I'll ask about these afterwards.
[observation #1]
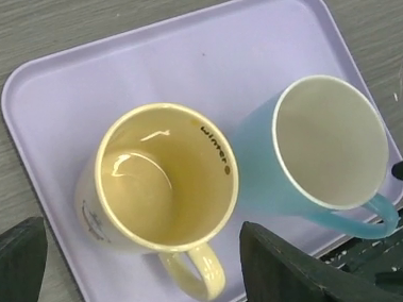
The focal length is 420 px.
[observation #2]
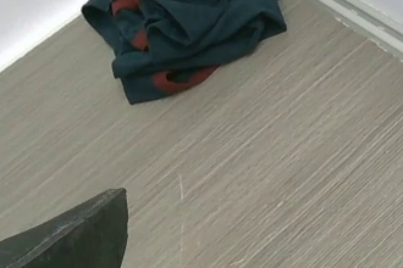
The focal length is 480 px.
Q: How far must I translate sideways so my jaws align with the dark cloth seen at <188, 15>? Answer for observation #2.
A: Left 7.8 cm.
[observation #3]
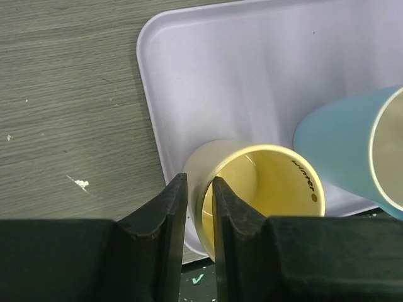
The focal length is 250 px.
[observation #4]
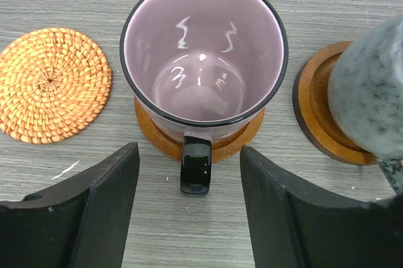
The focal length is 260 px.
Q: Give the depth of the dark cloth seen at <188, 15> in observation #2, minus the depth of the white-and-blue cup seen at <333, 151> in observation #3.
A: 28.7 cm.
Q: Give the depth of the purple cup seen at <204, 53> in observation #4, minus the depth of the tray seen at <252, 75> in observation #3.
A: -3.3 cm.
